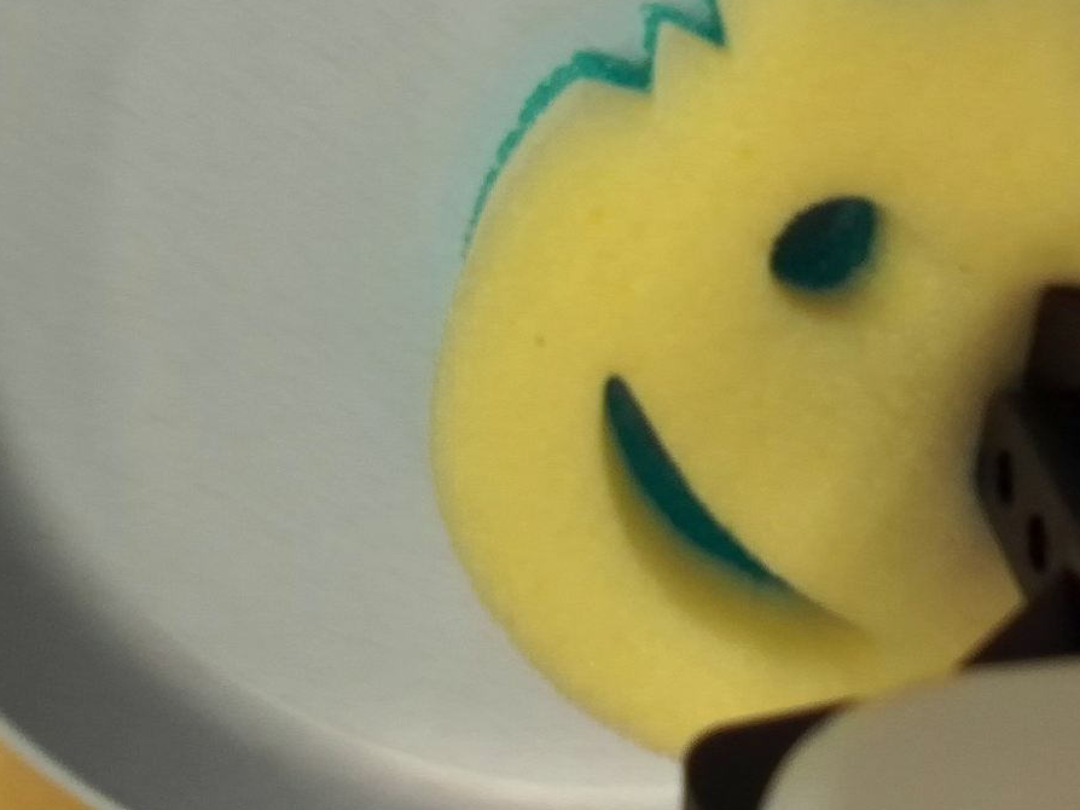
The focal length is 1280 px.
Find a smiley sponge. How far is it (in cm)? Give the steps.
Pixel: (796, 201)
Endpoints: (527, 106), (979, 422)
Size in the image = sqrt((979 - 527)^2 + (422 - 106)^2) = 552 px
Real size ≈ 6.3 cm
Depth = focal length * real size / size in the image = 1280 * 6.3 / 552 = 14.6 cm
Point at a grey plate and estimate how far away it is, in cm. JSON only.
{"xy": [151, 6], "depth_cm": 15.5}
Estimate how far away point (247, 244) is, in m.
0.17
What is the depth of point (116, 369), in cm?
17.8
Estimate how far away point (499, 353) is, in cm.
14.4
